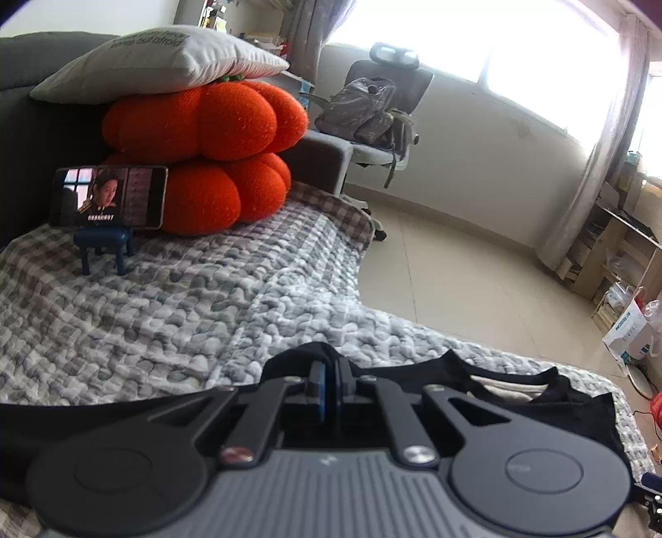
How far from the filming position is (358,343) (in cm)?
28.3

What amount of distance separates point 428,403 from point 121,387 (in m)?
0.237

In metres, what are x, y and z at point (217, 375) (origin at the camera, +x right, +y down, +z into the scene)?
(-0.087, 0.066, 0.228)

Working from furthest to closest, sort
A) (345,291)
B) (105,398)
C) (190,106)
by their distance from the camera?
(345,291) → (190,106) → (105,398)

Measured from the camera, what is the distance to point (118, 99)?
0.331 meters

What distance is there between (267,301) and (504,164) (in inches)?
86.76

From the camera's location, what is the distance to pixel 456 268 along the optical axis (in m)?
1.553

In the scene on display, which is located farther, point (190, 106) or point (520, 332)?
point (520, 332)

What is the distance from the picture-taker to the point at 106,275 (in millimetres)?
306

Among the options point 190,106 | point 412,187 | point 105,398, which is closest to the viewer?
point 105,398

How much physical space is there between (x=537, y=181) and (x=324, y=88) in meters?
1.662

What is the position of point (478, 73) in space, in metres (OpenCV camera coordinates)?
(1.041, -1.516, 1.552)

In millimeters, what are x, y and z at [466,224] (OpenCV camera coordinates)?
(1023, -501, 2093)

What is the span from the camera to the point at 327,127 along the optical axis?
132.6 cm

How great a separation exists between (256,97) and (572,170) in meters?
2.463

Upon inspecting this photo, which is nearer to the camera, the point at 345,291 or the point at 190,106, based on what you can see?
the point at 190,106

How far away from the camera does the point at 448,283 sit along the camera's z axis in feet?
4.526

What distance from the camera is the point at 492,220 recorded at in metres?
2.046

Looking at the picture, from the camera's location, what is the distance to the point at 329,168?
62.9 cm

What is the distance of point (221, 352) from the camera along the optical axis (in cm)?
25.9

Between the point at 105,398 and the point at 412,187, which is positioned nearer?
the point at 105,398

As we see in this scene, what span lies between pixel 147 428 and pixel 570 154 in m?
2.684

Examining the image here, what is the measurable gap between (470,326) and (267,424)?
1.220 m
